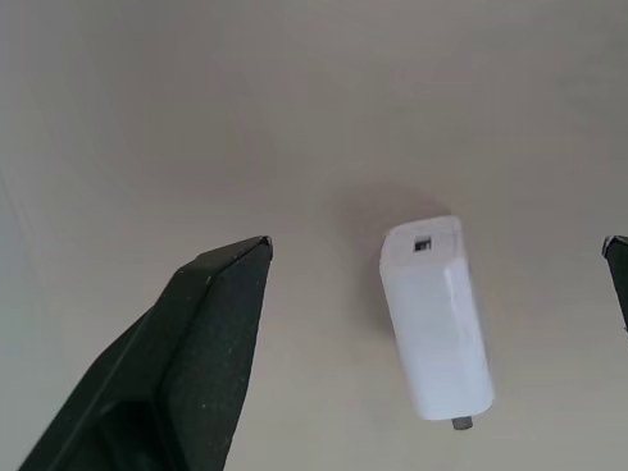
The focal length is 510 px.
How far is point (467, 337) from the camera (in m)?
0.13
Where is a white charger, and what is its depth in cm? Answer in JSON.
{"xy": [437, 318], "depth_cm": 13.1}
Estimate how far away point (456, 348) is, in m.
0.13
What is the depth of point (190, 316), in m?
0.07
